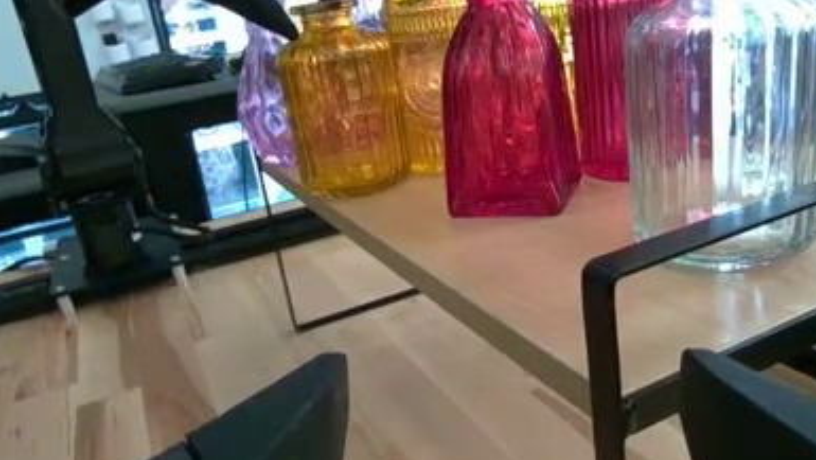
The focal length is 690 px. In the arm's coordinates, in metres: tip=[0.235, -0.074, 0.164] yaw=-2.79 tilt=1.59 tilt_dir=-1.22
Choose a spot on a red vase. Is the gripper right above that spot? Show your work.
Red vase: pixel (511, 172)
Where the gripper would land: below the picture
Gap right in the picture: about 0.013 m
Gap up in the picture: about 0.193 m
Picture right, in the arm's axes = (cos(yaw), sin(yaw)) = (cos(-2.79), sin(-2.79)) = (-0.939, -0.344)
Picture up, in the arm's axes = (-sin(yaw), cos(yaw)) = (0.344, -0.939)
Move = gap right * picture right + gap up * picture up = 0.013 * (-0.939, -0.344) + 0.193 * (0.344, -0.939) = (0.054, -0.186) m
Goal = tip + move = (0.235, -0.074) + (0.054, -0.186) = (0.289, -0.260) m
Length of the move = sqrt(0.054^2 + (-0.186)^2) = 0.194 m
Lined up (within 0.02 m)? 0.194 >= 0.02, so no
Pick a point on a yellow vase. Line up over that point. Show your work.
Yellow vase: pixel (338, 71)
Where the gripper would land: below the picture
Gap right in the picture: about -0.064 m
Gap up in the picture: about 0.259 m
Picture right, in the arm's axes = (cos(yaw), sin(yaw)) = (cos(-2.79), sin(-2.79)) = (-0.939, -0.344)
Picture up, in the arm's axes = (-sin(yaw), cos(yaw)) = (0.344, -0.939)
Move = gap right * picture right + gap up * picture up = -0.064 * (-0.939, -0.344) + 0.259 * (0.344, -0.939) = (0.149, -0.221) m
Goal = tip + move = (0.235, -0.074) + (0.149, -0.221) = (0.384, -0.295) m
Length of the move = sqrt(0.149^2 + (-0.221)^2) = 0.267 m
Lined up before moving (within 0.02 m)? 0.267 >= 0.02, so no
